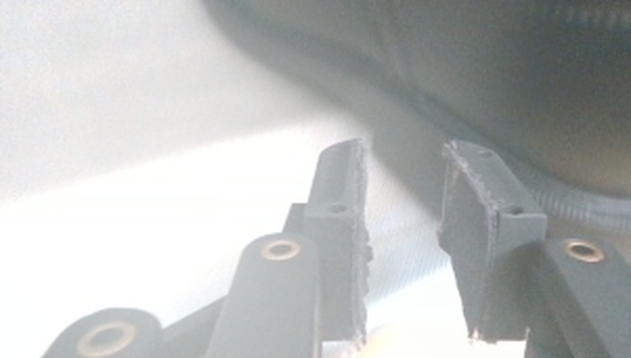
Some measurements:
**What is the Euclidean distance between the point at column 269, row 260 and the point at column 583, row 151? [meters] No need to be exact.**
approx. 0.07 m

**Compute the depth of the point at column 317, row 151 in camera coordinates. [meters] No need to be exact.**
approx. 0.17 m

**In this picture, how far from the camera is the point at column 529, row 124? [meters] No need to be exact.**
approx. 0.10 m

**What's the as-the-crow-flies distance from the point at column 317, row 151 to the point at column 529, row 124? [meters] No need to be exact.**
approx. 0.09 m

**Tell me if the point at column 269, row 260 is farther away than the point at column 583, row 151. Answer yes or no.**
no

